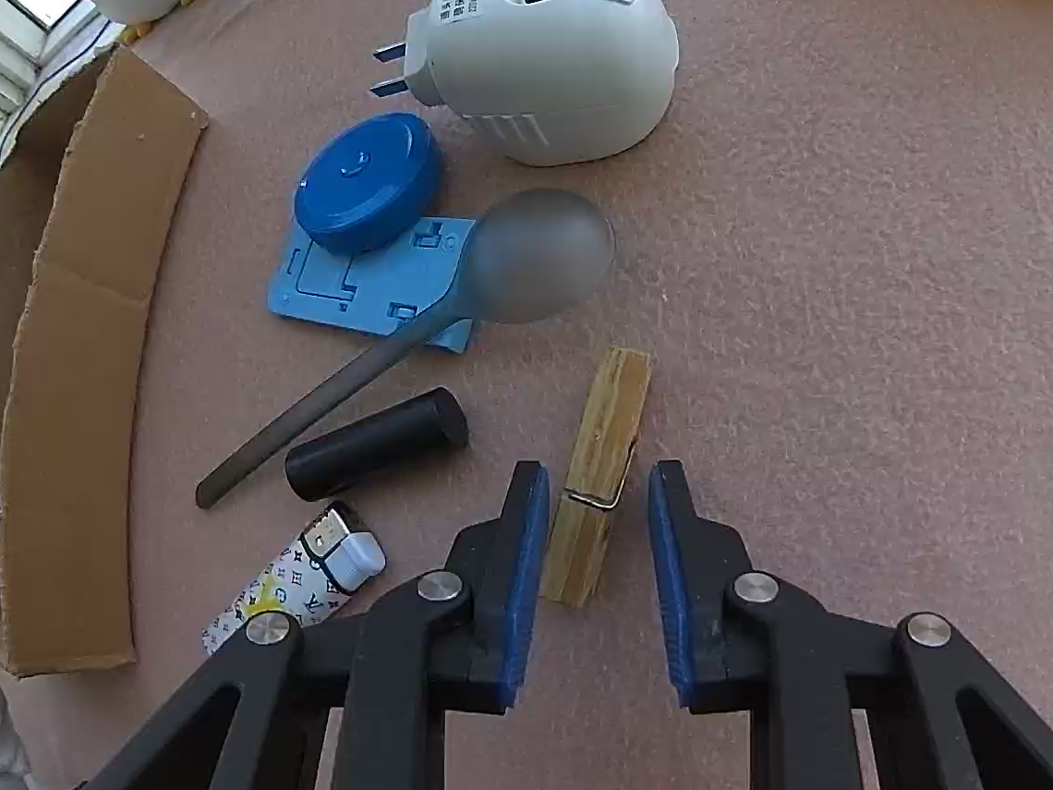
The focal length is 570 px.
Prompt: Sweeping a sheet leftward across the whole view, which ends up covered last: the blue lid at <375, 178> or the white charger at <555, 53>?
[A] the blue lid
[B] the white charger
Response: A

Prompt: Along the camera's left-right direction, which way would the wooden clothespin at <617, 399> have to move to get farther from the blue lid at <375, 178>: right or left?
[A] right
[B] left
Response: A

